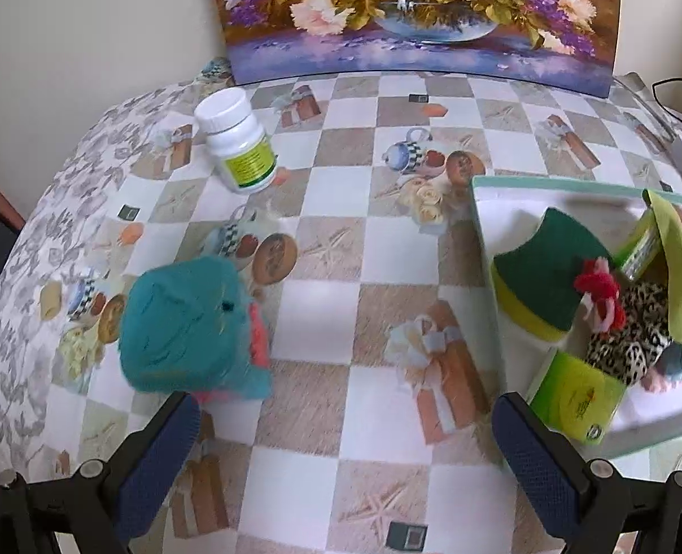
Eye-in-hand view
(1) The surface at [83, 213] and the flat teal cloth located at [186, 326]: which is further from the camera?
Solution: surface at [83, 213]
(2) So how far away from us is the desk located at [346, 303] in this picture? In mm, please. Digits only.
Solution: 268
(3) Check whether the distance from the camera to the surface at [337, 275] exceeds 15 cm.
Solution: Yes
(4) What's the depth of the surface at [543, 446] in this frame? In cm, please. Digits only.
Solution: 7.0
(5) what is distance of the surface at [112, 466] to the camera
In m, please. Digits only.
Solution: 0.060
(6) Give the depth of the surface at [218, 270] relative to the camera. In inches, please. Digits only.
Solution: 7.6
